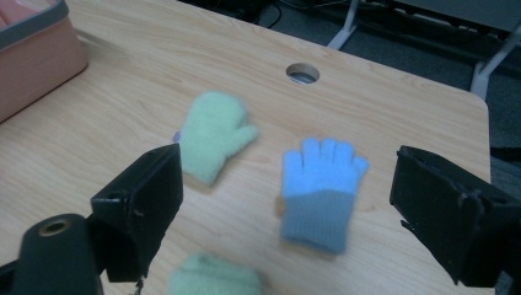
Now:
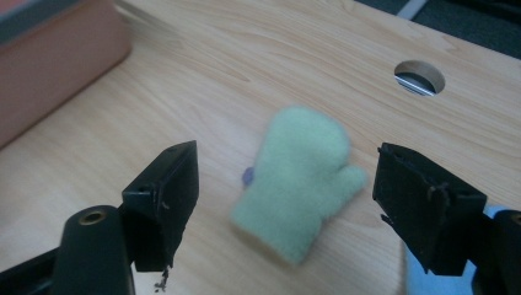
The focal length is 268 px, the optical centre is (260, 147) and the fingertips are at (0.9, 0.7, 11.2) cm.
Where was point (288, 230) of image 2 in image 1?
[201, 163]
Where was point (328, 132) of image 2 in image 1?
[230, 104]
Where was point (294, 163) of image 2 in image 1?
[207, 125]
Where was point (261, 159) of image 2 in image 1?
[185, 124]
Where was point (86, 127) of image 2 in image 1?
[53, 117]
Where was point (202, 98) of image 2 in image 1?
[145, 94]
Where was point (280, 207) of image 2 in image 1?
[197, 150]
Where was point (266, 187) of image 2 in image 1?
[187, 141]
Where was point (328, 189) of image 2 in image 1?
[230, 139]
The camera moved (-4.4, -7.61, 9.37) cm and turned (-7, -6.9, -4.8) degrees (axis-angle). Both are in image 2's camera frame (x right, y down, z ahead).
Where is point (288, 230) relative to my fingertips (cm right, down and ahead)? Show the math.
Same point in image 1: (201, 163)
Lens distortion: small
With the camera's turn undone = (201, 163) rotated by (7, 6.9, 4.8) degrees = (234, 127)
Shift in y = 127 - 230 = -103 px
Pixels from centre = 127 - 147 = -20 px
Depth = (focal length × move down - pixels from centre × move ahead) / shift = (268 × (-7.61) - (-20) × 9.37) / (-103) = (-2039.48 - (-187.4)) / (-103) = -1852.08 / (-103) = 18.0 cm
Right of the camera = (x - centre x) × depth / focal length = (288 - 260) × 18.0 / 268 = 1.9 cm
Down from the camera = (y - centre y) × depth / focal length = (230 - 147) × 18.0 / 268 = 5.6 cm
From the fingertips = (right, down, depth) - fingertips = (1.9, 5.6, 18.0) - (0.9, 0.7, 11.2) = (1.0, 4.9, 6.8) cm
Is that point where the fingertips would close? no
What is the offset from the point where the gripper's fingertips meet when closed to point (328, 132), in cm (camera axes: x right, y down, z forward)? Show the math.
Same point in image 1: (230, 104)
Lens distortion: small
With the camera's turn undone = (230, 104) rotated by (7, 6.9, 4.8) degrees = (267, 69)
Shift in y = 69 - 132 = -63 px
Pixels from centre = 69 - 147 = -78 px
Depth = (focal length × move down - pixels from centre × move ahead) / shift = (268 × (-7.61) - (-78) × 9.37) / (-63) = (-2039.48 - (-730.86)) / (-63) = -1308.62 / (-63) = 20.8 cm
Right of the camera = (x - centre x) × depth / focal length = (328 - 260) × 20.8 / 268 = 5.3 cm
Down from the camera = (y - centre y) × depth / focal length = (132 - 147) × 20.8 / 268 = -1.2 cm
From the fingertips = (right, down, depth) - fingertips = (5.3, -1.2, 20.8) - (0.9, 0.7, 11.2) = (4.4, -1.9, 9.6) cm
Is that point where the fingertips would close? no
